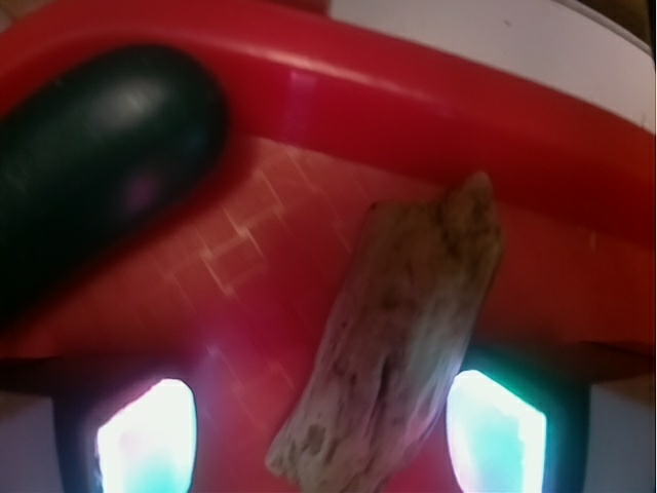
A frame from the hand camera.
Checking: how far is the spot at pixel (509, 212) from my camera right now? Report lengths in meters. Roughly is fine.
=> 0.07 meters
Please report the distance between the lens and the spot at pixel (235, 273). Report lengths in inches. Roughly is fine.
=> 3 inches
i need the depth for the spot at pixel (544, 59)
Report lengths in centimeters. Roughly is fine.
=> 8 centimeters
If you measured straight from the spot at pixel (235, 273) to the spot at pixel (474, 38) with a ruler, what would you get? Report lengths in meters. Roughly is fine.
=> 0.08 meters
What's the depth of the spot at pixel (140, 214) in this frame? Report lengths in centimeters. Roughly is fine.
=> 6 centimeters
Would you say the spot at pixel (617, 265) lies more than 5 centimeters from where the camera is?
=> yes
